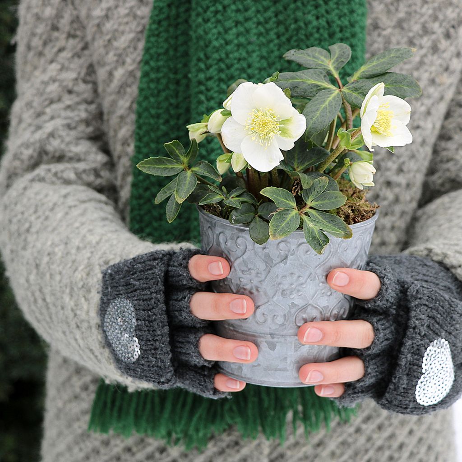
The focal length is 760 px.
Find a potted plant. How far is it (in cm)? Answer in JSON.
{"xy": [289, 193], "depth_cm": 47.1}
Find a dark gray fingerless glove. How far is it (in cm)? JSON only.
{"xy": [156, 321], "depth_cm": 55.9}
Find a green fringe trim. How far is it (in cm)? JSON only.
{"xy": [210, 412], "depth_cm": 68.8}
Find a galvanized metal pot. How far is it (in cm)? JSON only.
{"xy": [280, 294], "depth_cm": 52.0}
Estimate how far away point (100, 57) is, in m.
0.75
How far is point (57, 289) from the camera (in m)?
0.66
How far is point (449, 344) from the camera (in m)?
0.57
